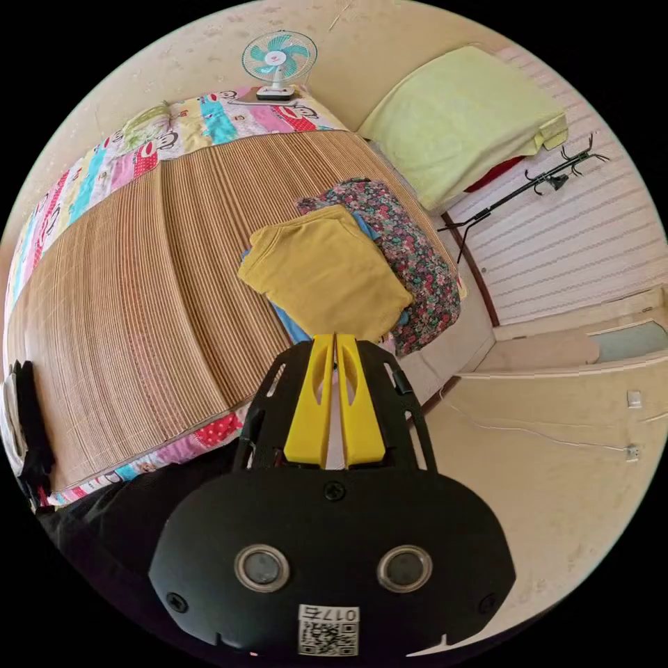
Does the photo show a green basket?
no
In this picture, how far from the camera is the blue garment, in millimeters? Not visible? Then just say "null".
258
